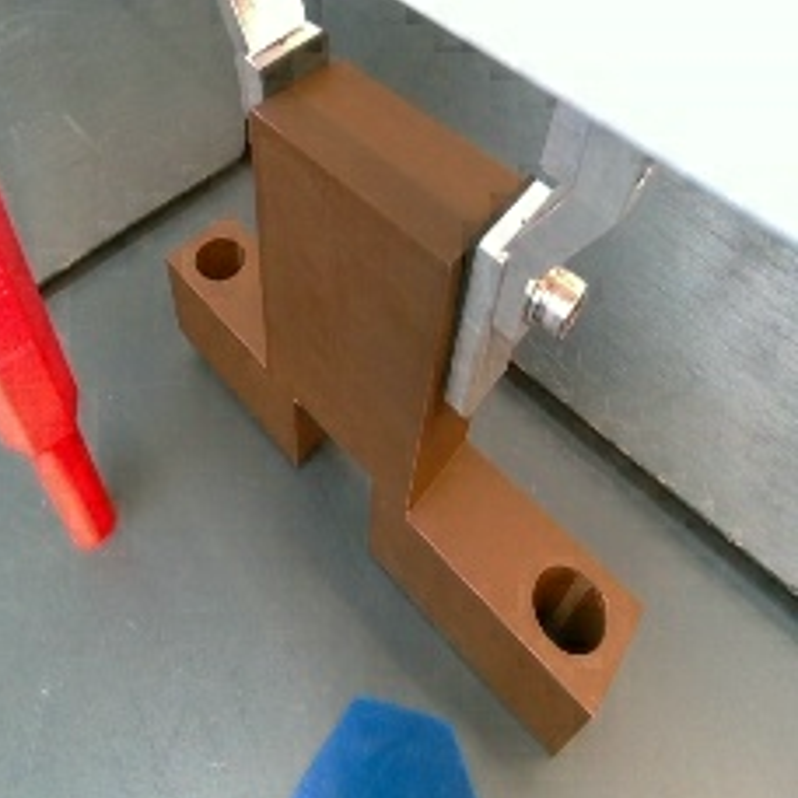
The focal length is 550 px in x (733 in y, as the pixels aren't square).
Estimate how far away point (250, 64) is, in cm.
14.2
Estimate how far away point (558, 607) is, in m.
0.179
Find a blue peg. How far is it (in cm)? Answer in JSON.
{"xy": [386, 775], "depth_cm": 6.1}
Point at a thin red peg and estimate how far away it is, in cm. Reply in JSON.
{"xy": [8, 344], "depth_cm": 13.3}
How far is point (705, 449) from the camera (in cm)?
18.6
